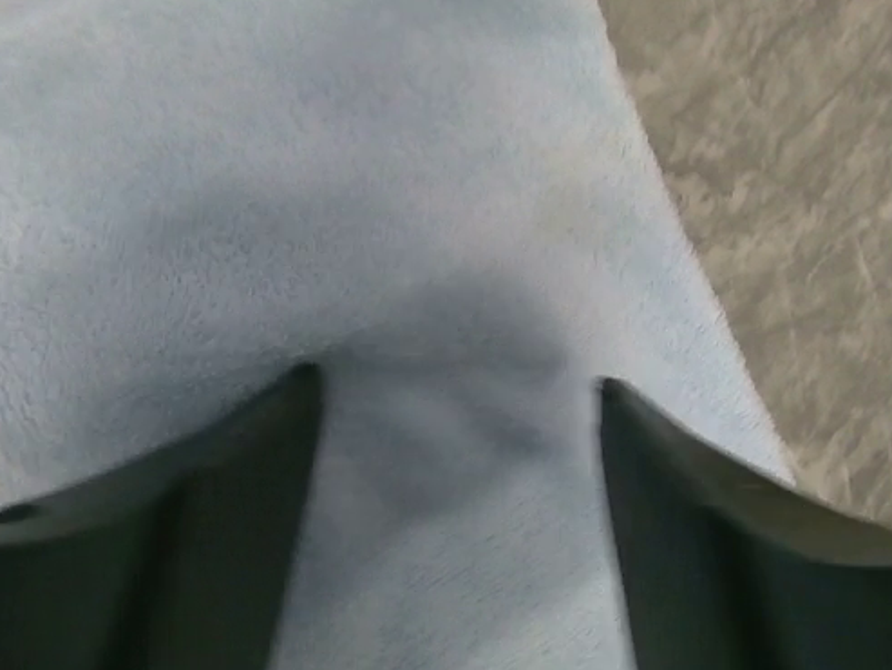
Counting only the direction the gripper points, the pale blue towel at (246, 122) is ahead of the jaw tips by 4.0cm.
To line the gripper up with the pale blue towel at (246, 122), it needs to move 4.4cm left.
